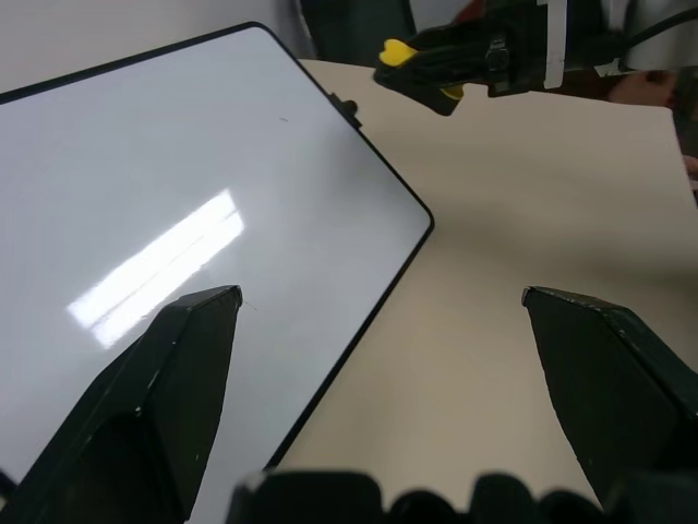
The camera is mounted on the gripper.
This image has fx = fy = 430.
Give me the range from the camera to the surface at (x=541, y=58). (in centimetres) Approx. 23.8 centimeters.
Is the surface at (x=689, y=383) further away from the camera than the surface at (x=305, y=170)? Reply YES or NO. NO.
Check whether the distance from the camera to the surface at (x=425, y=64) exceeds 60 centimeters. Reply YES or NO. NO.
Is distance camera to the surface at (x=305, y=194) smaller than 50 centimeters? Reply YES or NO. YES.
Could you work out the distance between the surface at (x=305, y=170) and the surface at (x=305, y=194)? (in centimetres) Approx. 2.1 centimeters.
Depth of the surface at (x=323, y=298) from the viewer? (in centimetres) Approx. 29.3 centimeters.
